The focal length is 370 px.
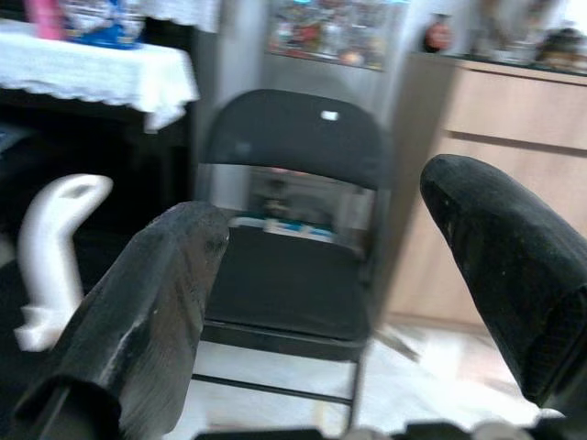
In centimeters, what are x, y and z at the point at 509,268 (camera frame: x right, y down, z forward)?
(4.0, 1.1, 6.8)

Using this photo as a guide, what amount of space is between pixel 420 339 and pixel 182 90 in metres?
1.016

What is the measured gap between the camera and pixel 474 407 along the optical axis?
97.4 cm

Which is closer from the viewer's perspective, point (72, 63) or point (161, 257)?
point (161, 257)

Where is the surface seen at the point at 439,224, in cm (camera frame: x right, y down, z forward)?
(3.8, 0.3, 9.7)

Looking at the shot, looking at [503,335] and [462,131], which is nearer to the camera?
[503,335]

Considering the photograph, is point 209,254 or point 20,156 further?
point 20,156

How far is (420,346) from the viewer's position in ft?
3.750

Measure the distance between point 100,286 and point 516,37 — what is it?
50.56 inches

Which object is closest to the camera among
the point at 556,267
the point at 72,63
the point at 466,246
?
the point at 556,267

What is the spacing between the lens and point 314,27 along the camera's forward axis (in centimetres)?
110.4

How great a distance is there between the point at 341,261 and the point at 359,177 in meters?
0.194

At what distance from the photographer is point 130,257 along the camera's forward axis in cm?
6.9

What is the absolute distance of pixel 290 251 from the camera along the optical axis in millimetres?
843

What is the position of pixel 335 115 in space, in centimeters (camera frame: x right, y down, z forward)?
(8.9, -21.2, 81.8)

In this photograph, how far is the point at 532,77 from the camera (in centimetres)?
84.8

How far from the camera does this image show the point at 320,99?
0.827m

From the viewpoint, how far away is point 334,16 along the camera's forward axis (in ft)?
3.638

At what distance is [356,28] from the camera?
1.113m

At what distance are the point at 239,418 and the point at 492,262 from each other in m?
0.935

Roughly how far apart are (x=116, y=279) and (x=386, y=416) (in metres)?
1.018

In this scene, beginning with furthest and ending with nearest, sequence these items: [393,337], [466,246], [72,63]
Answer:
[393,337] > [72,63] > [466,246]

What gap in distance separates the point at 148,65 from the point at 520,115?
34.01 inches
